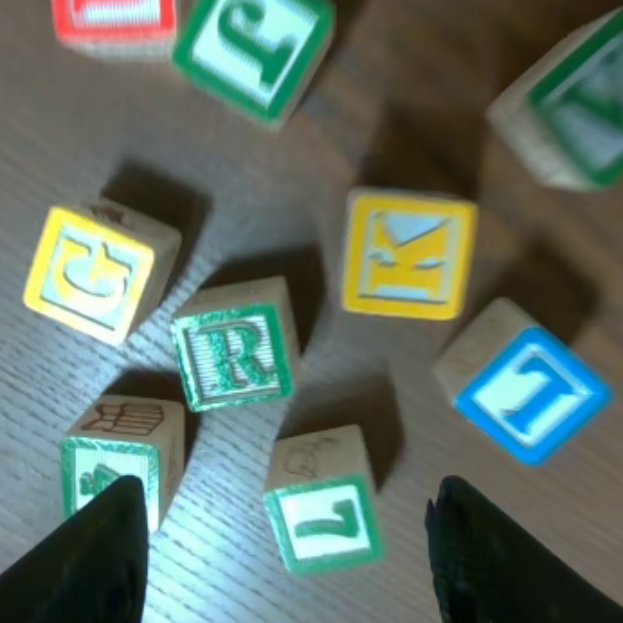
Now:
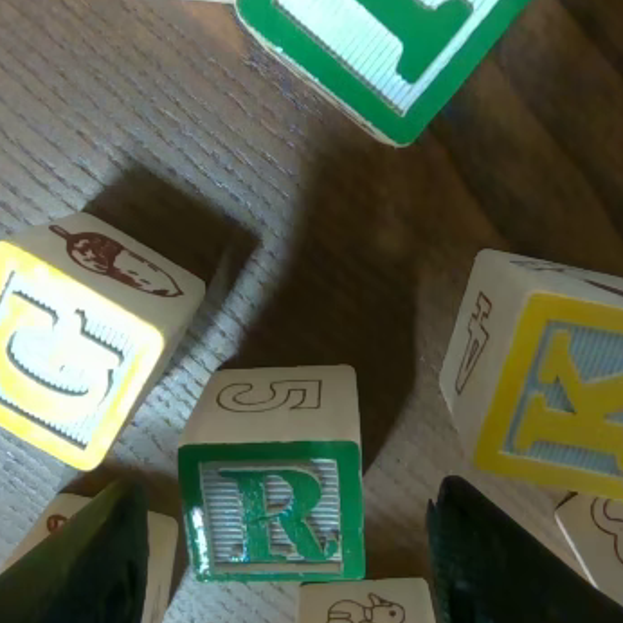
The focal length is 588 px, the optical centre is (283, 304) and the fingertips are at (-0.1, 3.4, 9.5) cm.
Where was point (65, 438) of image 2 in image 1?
[102, 325]
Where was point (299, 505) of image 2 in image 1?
[247, 349]
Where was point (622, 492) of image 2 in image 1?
[436, 312]
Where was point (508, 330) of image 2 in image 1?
[351, 222]
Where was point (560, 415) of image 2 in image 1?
[390, 267]
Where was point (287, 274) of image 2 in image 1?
[232, 221]
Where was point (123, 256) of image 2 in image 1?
[126, 217]
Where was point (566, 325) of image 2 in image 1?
[380, 212]
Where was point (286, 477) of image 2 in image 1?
[237, 332]
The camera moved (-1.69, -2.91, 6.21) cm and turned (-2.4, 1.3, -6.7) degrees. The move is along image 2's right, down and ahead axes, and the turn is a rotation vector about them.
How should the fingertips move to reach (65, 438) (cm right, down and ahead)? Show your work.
In image 1: (102, 325)
Lens distortion: small
With the camera's turn undone = (102, 325) rotated by (2.4, -1.3, 6.7) degrees = (88, 278)
Disparity in y = 278 − 438 = -160 px
Pixels from centre = 278 − 304 = -26 px
Depth = (focal length × move down − pixels from centre × move ahead) / disparity = (588 × (-2.91) − (-26) × 6.21) / (-160) = (-1711.08 − (-161.46)) / (-160) = -1549.62 / (-160) = 9.7 cm
Right of the camera = (x − centre x) × depth / focal length = (65 − 283) × 9.7 / 588 = -3.6 cm
Down from the camera = (y − centre y) × depth / focal length = (438 − 304) × 9.7 / 588 = 2.2 cm
Offset = (right, down, depth) − fingertips = (-3.6, 2.2, 9.7) − (-0.1, 3.4, 9.5) = (-3.5, -1.2, 0.2) cm
Is that point where the fingertips would close? maybe
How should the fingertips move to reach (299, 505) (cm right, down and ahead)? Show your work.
In image 1: (247, 349)
Lens distortion: small
With the camera's turn undone = (247, 349) rotated by (2.4, -1.3, 6.7) degrees = (230, 319)
Disparity in y = 319 − 505 = -186 px
Pixels from centre = 319 − 304 = 15 px
Depth = (focal length × move down − pixels from centre × move ahead) / disparity = (588 × (-2.91) − 15 × 6.21) / (-186) = (-1711.08 − 93.15) / (-186) = -1804.23 / (-186) = 9.7 cm
Right of the camera = (x − centre x) × depth / focal length = (299 − 283) × 9.7 / 588 = 0.3 cm
Down from the camera = (y − centre y) × depth / focal length = (505 − 304) × 9.7 / 588 = 3.3 cm
Offset = (right, down, depth) − fingertips = (0.3, 3.3, 9.7) − (-0.1, 3.4, 9.5) = (0.4, -0.1, 0.2) cm
Is that point where the fingertips would close? yes
